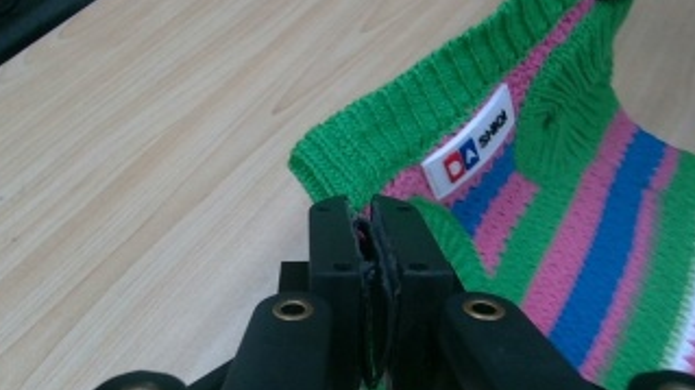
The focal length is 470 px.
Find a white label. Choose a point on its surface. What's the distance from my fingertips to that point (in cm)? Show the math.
Where the fingertips would meet: pixel (367, 252), depth ≈ 11.2 cm
White label: pixel (467, 142), depth ≈ 15.1 cm
Forward = object depth − fingertip depth = 15.1 − 11.2 = 3.9 cm
Right of the fingertips ≈ 3.6 cm
Down from the fingertips ≈ -3.5 cm
Distance = √(forward² + right² + down²) = √(3.9² + 3.6² + (-3.5)²) = 6.4 cm
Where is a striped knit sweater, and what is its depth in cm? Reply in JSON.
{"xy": [615, 253], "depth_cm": 17.4}
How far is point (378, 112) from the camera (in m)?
0.14
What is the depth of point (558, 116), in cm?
18.2
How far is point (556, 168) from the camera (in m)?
0.19
